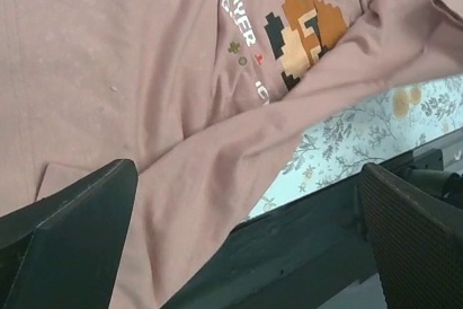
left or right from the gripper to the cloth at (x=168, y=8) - left
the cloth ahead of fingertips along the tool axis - 19.7 cm
